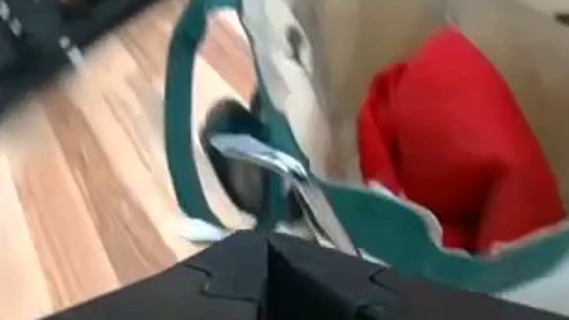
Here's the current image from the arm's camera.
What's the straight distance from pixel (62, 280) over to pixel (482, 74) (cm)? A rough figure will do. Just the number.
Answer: 28
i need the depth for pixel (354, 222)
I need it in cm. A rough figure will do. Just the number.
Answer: 16
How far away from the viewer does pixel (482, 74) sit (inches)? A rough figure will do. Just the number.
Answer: 8
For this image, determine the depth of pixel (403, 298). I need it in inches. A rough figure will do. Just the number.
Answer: 3
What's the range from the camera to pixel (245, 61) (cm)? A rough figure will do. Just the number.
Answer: 45
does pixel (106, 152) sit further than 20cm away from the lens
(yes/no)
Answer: Yes
